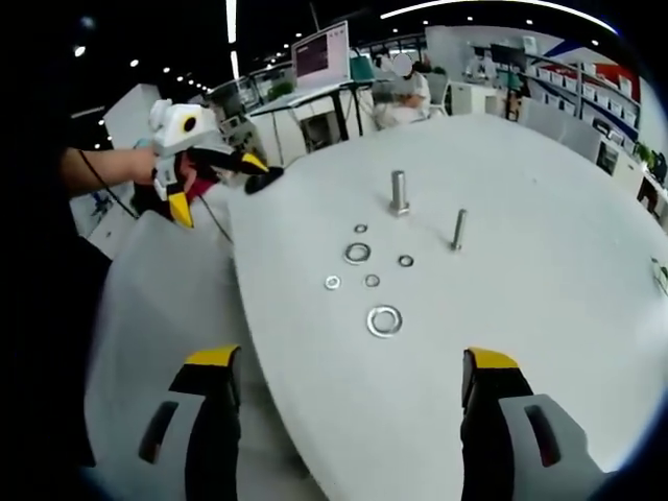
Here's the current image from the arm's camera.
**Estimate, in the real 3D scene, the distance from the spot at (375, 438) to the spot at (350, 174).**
~0.433 m.

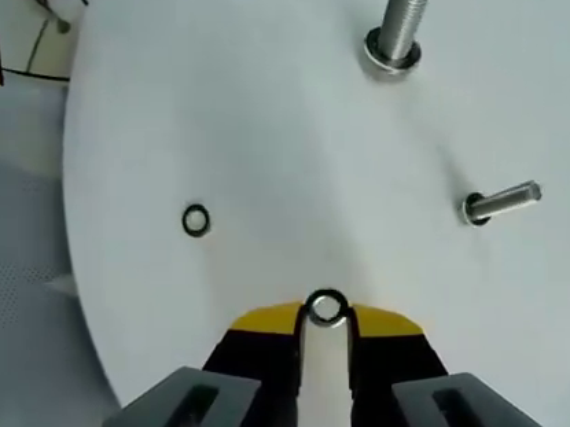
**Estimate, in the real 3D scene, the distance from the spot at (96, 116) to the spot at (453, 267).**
~0.262 m.

